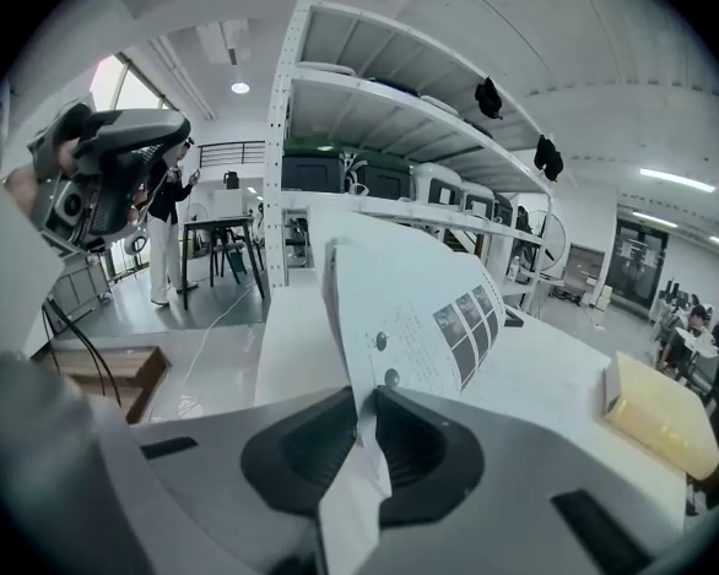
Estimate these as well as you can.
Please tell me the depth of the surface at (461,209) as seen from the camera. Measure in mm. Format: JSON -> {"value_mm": 915}
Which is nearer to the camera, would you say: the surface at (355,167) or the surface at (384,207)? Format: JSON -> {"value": "surface at (384,207)"}
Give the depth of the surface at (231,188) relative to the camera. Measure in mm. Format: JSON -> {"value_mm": 1493}
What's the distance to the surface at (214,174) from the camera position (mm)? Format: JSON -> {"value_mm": 4293}
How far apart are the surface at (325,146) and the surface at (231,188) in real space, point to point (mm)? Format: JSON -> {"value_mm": 1474}
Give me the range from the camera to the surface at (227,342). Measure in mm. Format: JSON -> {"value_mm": 1082}
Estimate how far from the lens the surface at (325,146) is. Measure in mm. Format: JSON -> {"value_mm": 628}
